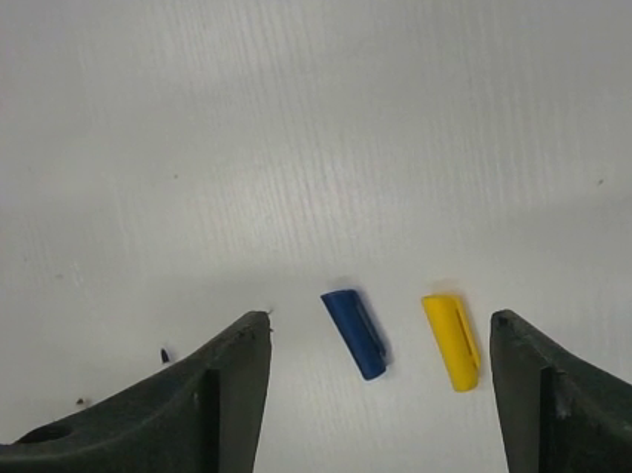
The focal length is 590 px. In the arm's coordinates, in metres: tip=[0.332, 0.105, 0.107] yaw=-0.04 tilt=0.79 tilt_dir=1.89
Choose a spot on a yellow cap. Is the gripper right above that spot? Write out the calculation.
Yellow cap: at (444, 309)
Spot straight below the gripper: (458, 264)
Error right in the image ≈ -0.004 m
Error up in the image ≈ -0.017 m
Image right, in the arm's axes = (cos(yaw), sin(yaw)) = (cos(-0.04), sin(-0.04)) = (0.999, -0.040)
Image up, in the arm's axes = (-sin(yaw), cos(yaw)) = (0.040, 0.999)
Move = error right × image right + error up × image up = -0.004 × (0.999, -0.040) + (-0.017) × (0.040, 0.999) = (-0.005, -0.017) m
Target = tip + move = (0.332, 0.105) + (-0.005, -0.017) = (0.327, 0.088) m
Length of the move = √((-0.005)² + (-0.017)²) = 0.018 m
Lined up (within 0.02 m)? 0.018 < 0.02, so yes
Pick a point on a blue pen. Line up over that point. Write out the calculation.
Blue pen: at (346, 306)
Spot straight below the gripper: (458, 264)
Error right in the image ≈ -0.046 m
Error up in the image ≈ -0.019 m
Image right, in the arm's axes = (cos(yaw), sin(yaw)) = (cos(-0.04), sin(-0.04)) = (0.999, -0.040)
Image up, in the arm's axes = (-sin(yaw), cos(yaw)) = (0.040, 0.999)
Move = error right × image right + error up × image up = -0.046 × (0.999, -0.040) + (-0.019) × (0.040, 0.999) = (-0.047, -0.017) m
Target = tip + move = (0.332, 0.105) + (-0.047, -0.017) = (0.285, 0.088) m
Length of the move = √((-0.047)² + (-0.017)²) = 0.050 m
Lined up before the move (within 0.02 m)? 0.050 ≥ 0.02, so no
